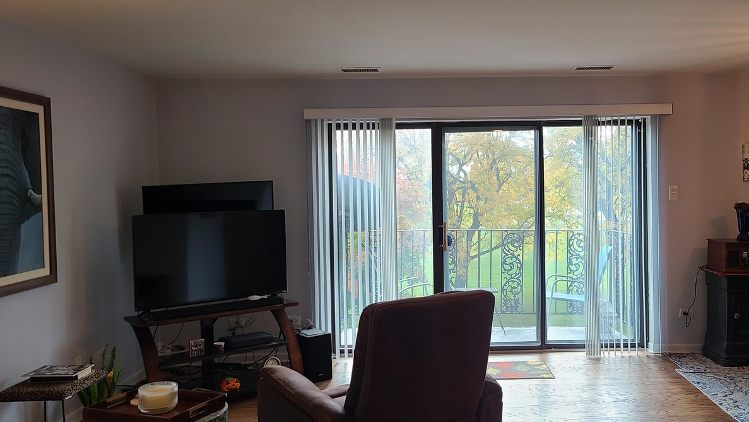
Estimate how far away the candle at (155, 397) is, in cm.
263.0
